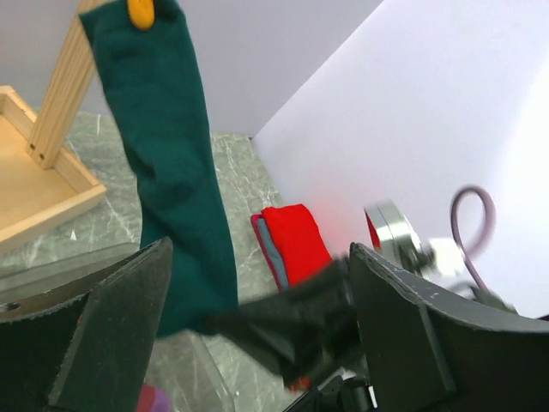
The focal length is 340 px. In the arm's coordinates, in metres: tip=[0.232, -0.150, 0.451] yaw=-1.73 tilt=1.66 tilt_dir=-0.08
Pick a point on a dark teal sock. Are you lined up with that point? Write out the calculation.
Dark teal sock: pixel (147, 69)
Spot straight below the gripper: below the image
Offset right in the image ≈ -0.079 m
Offset up in the image ≈ 0.113 m
Image right, in the arm's axes = (cos(yaw), sin(yaw)) = (cos(-1.73), sin(-1.73)) = (-0.159, -0.987)
Image up, in the arm's axes = (-sin(yaw), cos(yaw)) = (0.987, -0.159)
Move = offset right × image right + offset up × image up = -0.079 × (-0.159, -0.987) + 0.113 × (0.987, -0.159) = (0.124, 0.060) m
New position = tip + move = (0.232, -0.150) + (0.124, 0.060) = (0.356, -0.090) m
Length of the move = √(0.124² + 0.060²) = 0.138 m
Lined up (within 0.02 m)? 0.138 ≥ 0.02, so no
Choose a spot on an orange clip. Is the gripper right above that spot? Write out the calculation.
Orange clip: pixel (140, 19)
Spot straight below the gripper: below the image
Offset right in the image ≈ -0.096 m
Offset up in the image ≈ 0.119 m
Image right, in the arm's axes = (cos(yaw), sin(yaw)) = (cos(-1.73), sin(-1.73)) = (-0.159, -0.987)
Image up, in the arm's axes = (-sin(yaw), cos(yaw)) = (0.987, -0.159)
Move = offset right × image right + offset up × image up = -0.096 × (-0.159, -0.987) + 0.119 × (0.987, -0.159) = (0.133, 0.076) m
New position = tip + move = (0.232, -0.150) + (0.133, 0.076) = (0.365, -0.074) m
Length of the move = √(0.133² + 0.076²) = 0.153 m
Lined up (within 0.02 m)? 0.153 ≥ 0.02, so no
